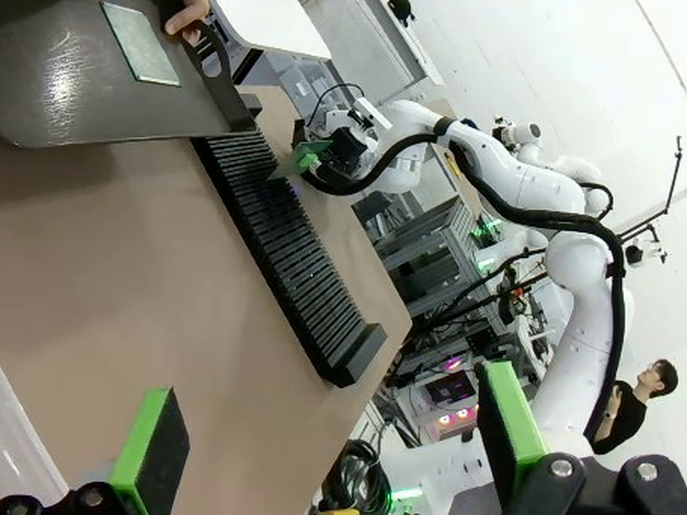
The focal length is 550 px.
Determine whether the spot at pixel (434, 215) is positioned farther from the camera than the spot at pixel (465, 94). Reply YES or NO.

NO

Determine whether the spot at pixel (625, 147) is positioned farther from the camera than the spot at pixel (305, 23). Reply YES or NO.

YES

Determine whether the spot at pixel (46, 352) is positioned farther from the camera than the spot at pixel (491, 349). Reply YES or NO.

NO

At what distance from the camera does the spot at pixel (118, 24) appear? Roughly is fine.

0.6 meters

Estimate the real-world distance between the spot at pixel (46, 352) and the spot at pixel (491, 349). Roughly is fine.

2.5 meters

